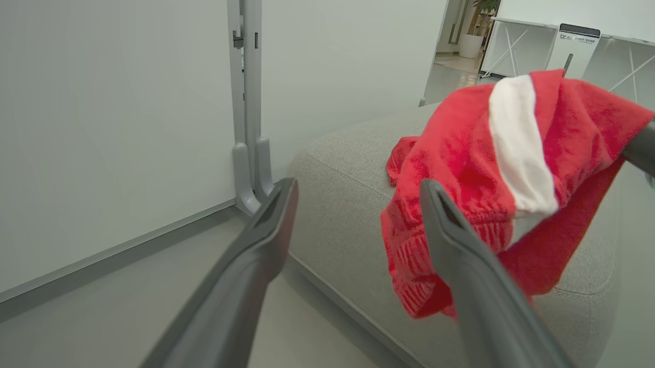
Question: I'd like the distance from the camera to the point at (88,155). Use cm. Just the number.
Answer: 53.8

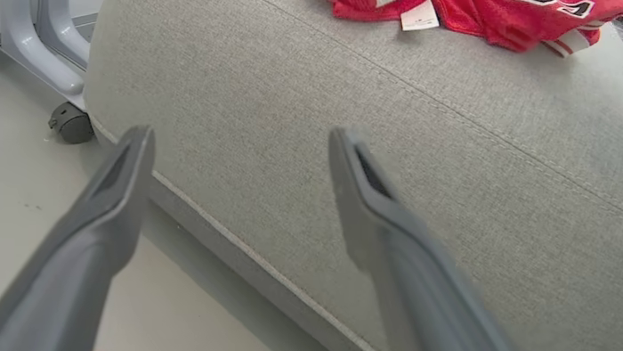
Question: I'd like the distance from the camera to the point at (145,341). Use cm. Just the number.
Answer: 42.0

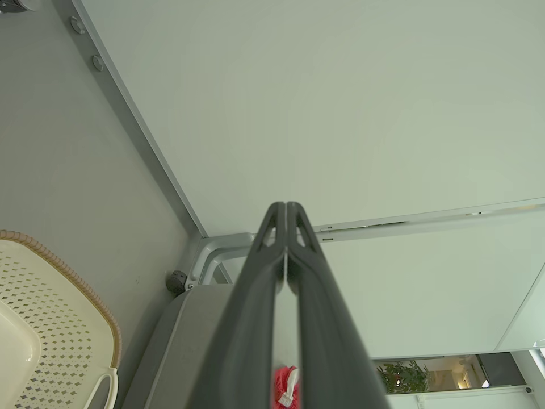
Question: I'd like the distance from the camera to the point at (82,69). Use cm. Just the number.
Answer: 59.5

